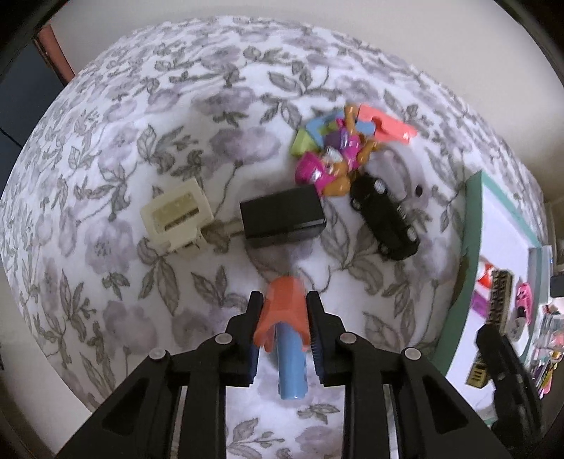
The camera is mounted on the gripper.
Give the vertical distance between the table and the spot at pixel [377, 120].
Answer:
approx. 17 millimeters
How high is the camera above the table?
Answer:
approx. 162 millimeters
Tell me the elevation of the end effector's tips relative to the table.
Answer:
approx. 27 millimeters
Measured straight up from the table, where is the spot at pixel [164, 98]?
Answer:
approx. 0 millimeters
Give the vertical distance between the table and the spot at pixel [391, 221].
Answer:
approx. 25 millimeters
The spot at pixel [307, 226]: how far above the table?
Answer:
approx. 38 millimeters
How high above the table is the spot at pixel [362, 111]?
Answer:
approx. 20 millimeters
